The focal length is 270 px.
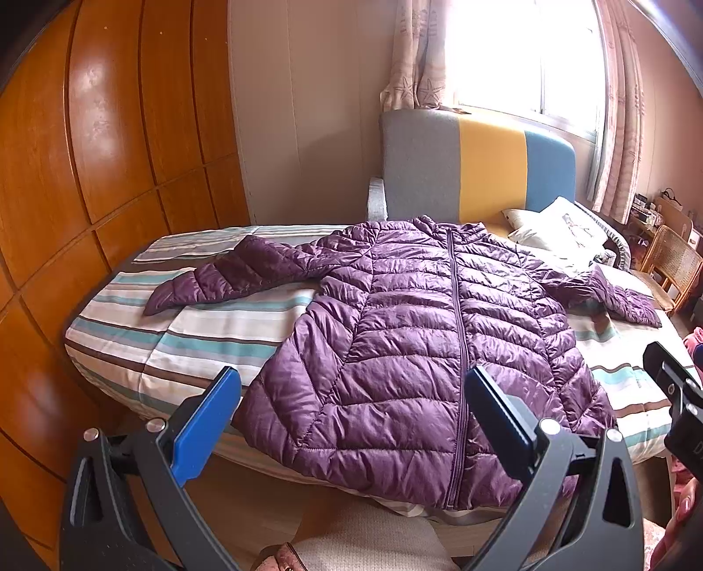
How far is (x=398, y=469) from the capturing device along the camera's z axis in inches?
7.86

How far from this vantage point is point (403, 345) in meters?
0.308

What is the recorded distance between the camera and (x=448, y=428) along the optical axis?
0.729 feet

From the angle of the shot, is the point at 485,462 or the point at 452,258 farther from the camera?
the point at 452,258

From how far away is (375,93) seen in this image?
1173 mm

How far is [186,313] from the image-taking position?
0.431m

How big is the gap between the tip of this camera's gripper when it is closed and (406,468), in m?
0.147

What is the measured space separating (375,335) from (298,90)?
5.067 feet

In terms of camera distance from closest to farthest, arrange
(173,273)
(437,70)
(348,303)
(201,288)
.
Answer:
(348,303) < (201,288) < (173,273) < (437,70)

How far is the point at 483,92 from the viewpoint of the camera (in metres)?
1.110

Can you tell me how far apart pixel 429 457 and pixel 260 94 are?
1810 millimetres

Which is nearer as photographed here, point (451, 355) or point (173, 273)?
point (451, 355)

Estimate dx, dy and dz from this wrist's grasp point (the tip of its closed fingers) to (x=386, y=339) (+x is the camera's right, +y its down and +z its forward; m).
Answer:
(0.044, 0.020, 0.190)

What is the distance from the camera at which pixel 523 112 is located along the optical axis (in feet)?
3.617

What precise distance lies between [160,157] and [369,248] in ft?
3.444

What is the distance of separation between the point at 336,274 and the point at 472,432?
1.049 ft

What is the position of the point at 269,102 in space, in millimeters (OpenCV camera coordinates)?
(-487, -1149, 1267)

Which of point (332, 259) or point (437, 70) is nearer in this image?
point (332, 259)

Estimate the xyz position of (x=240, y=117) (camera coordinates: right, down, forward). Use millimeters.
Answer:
(-696, -1116, 1334)

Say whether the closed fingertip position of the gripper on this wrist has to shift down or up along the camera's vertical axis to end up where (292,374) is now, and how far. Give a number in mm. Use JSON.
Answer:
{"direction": "down", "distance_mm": 48}

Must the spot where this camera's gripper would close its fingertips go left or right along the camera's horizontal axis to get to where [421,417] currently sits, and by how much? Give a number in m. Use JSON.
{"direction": "right", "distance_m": 0.068}

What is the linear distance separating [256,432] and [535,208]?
1490 millimetres

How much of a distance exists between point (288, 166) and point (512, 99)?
1.481 meters

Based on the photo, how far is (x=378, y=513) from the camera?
0.224 metres

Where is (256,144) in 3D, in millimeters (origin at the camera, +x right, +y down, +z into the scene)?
(-591, -944, 1445)

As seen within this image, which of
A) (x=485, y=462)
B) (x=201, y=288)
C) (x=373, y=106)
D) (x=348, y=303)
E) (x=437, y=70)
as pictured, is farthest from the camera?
(x=373, y=106)

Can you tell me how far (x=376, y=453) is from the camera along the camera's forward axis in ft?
0.698
